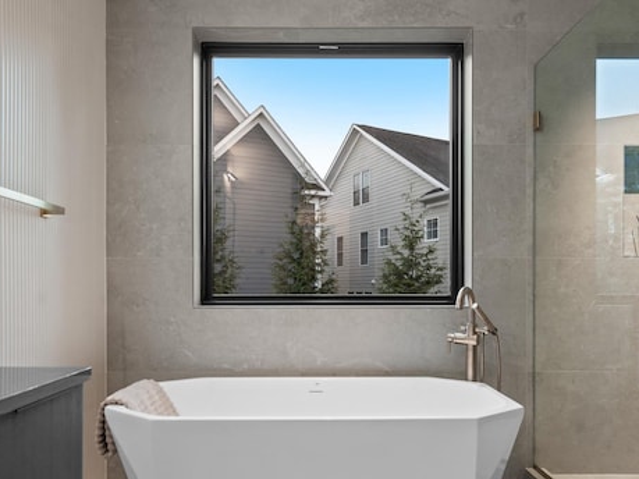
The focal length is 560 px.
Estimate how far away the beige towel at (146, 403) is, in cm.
213.5
